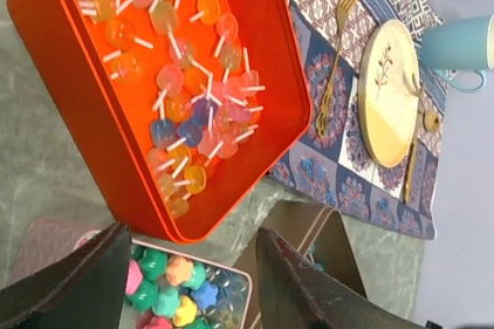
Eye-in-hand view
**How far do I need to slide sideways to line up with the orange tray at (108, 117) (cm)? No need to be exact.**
5 to the left

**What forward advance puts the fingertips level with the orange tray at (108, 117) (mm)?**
102

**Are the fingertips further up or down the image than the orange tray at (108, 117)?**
down

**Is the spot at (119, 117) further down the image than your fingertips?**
no

